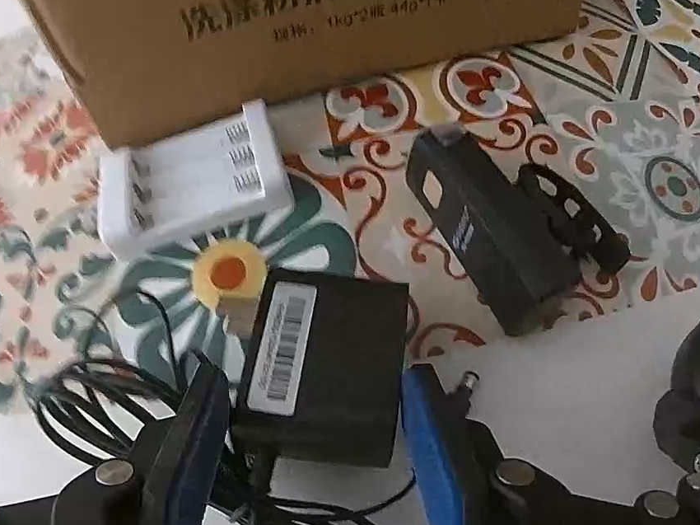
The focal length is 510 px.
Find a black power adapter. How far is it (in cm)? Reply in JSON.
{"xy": [318, 390], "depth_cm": 11.9}
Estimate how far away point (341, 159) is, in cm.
20.0
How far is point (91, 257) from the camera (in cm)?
19.5
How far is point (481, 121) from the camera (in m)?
0.20
